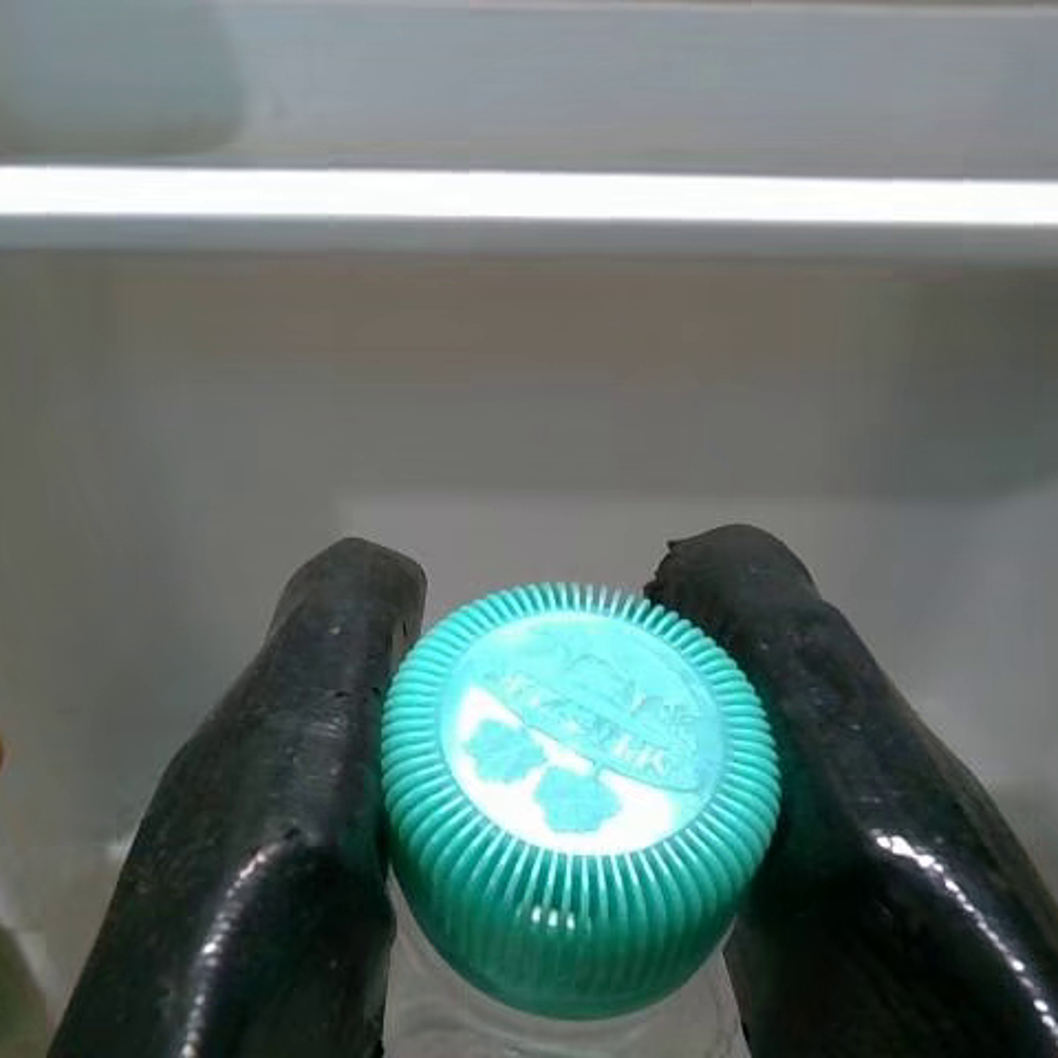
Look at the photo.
How wide does the green cap measure? [cm] Return JSON.
Answer: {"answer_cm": 2.9}
Where along the depth axis is the green cap, counting from the camera? [cm] Return JSON.
Answer: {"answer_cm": 6.6}
